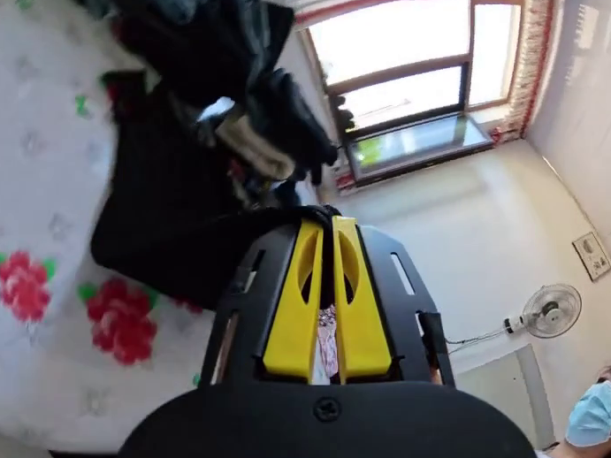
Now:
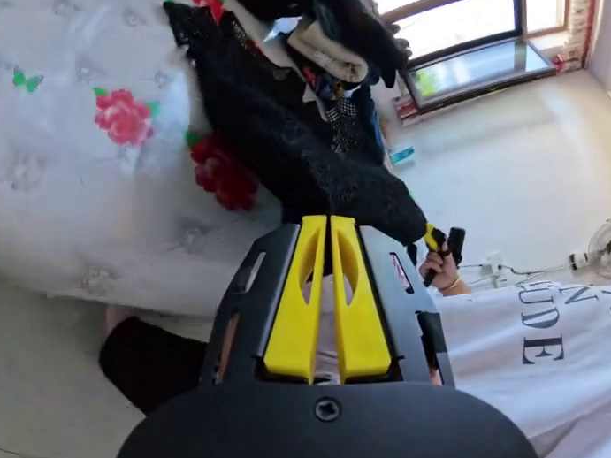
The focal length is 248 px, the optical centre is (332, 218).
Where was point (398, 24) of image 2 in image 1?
[345, 96]
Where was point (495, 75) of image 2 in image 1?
[434, 148]
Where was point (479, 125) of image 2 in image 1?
[415, 198]
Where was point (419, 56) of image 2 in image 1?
[362, 127]
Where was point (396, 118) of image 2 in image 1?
[334, 188]
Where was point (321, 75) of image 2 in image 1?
[247, 168]
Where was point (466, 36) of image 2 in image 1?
[410, 110]
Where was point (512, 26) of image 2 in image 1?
[456, 101]
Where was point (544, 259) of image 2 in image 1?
[478, 327]
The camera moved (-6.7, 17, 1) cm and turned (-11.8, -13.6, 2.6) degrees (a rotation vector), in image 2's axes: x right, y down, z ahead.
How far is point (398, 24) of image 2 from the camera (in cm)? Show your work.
Same point in image 1: (345, 96)
Lens distortion: too large to triangulate
Depth: about 183.8 cm
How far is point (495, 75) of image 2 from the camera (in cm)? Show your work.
Same point in image 1: (434, 148)
Lens distortion: too large to triangulate
Depth: about 184.0 cm
